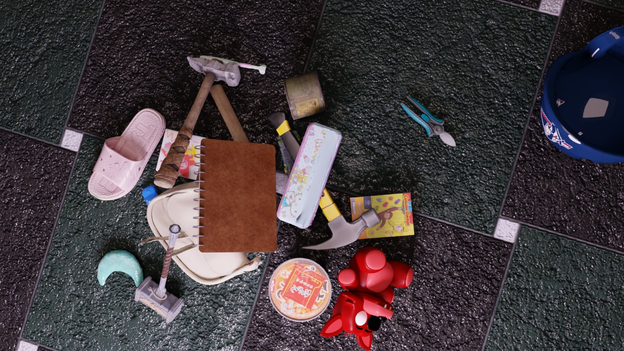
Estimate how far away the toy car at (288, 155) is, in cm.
98.3
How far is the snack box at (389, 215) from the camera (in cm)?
96.1
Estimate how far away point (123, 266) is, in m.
0.990
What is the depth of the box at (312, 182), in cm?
91.5
